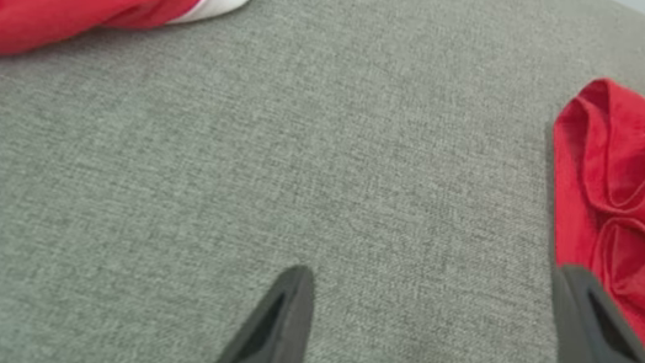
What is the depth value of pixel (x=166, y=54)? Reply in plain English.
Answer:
Pixel (x=166, y=54) lies at roughly 187 mm from the camera.
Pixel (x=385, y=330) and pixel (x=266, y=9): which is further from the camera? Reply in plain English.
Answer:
Of pixel (x=385, y=330) and pixel (x=266, y=9), the more remote from the camera is pixel (x=266, y=9).
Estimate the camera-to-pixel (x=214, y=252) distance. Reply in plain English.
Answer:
The camera sees pixel (x=214, y=252) at a depth of 146 mm.
